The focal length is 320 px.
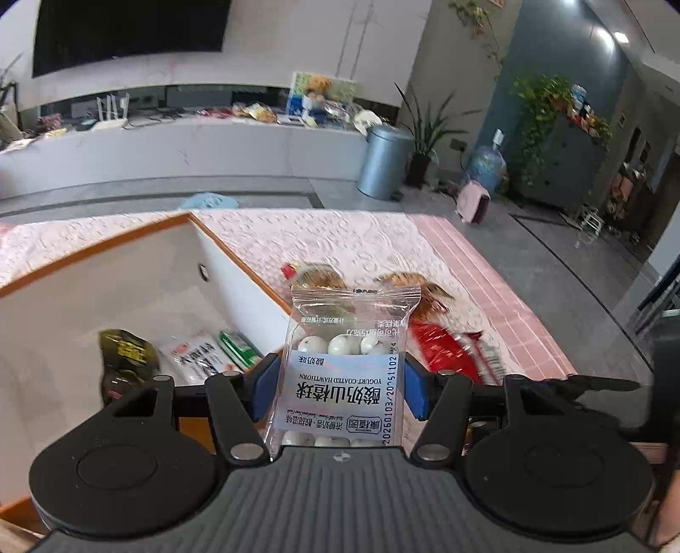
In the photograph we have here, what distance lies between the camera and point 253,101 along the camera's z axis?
1641mm

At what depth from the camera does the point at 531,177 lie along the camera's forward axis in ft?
7.568

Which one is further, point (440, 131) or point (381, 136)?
point (440, 131)

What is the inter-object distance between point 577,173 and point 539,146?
780mm

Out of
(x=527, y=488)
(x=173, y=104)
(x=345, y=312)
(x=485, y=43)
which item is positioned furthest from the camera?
(x=485, y=43)

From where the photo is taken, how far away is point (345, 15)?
1358 millimetres

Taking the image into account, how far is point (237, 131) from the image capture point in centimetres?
147.1

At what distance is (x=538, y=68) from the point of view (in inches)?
71.10

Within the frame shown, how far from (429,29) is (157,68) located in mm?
1702

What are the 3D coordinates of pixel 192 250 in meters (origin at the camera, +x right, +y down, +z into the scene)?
(-0.179, -0.041, 0.354)

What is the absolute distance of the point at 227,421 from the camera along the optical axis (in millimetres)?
72

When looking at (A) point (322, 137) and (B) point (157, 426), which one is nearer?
(B) point (157, 426)

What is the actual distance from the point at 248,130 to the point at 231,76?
0.398 metres

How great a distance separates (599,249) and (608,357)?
1977mm

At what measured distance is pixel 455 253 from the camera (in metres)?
0.637

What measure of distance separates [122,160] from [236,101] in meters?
0.756

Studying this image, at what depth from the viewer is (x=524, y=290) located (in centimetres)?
142.3

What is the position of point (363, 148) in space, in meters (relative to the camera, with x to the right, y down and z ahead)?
(0.136, -0.806, 1.751)

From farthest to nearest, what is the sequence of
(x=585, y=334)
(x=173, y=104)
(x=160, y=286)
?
(x=173, y=104) → (x=585, y=334) → (x=160, y=286)

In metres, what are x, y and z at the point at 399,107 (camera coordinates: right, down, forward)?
(0.403, -1.206, 1.900)

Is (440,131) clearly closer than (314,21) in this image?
No

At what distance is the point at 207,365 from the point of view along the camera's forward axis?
306mm

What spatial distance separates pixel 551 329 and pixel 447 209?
1008mm
